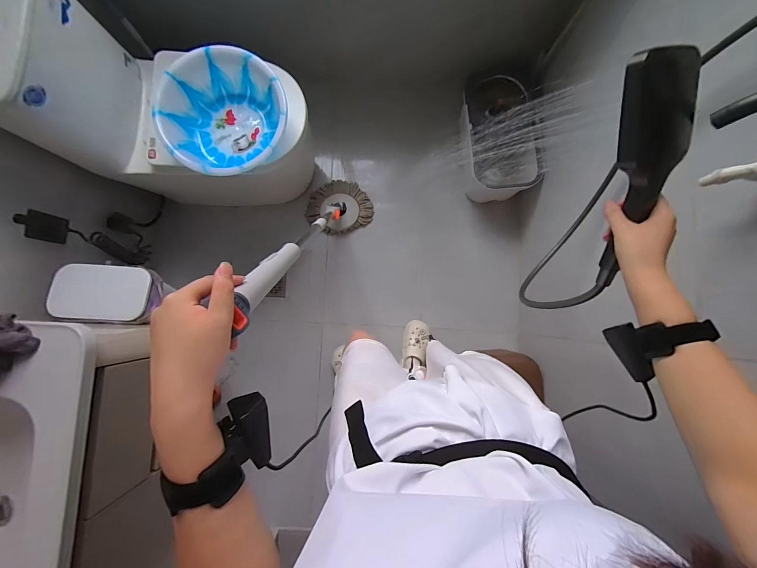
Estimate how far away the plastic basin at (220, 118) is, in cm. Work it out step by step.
Edge pixels: (151, 110), (287, 110)
True size ≈ 36.6 cm
Size in the image = 287 - 151 = 136 px
Focal length ≈ 330 px
Depth = focal length · true size / size in the image = 330 · 36.6 / 136 = 88.8 cm
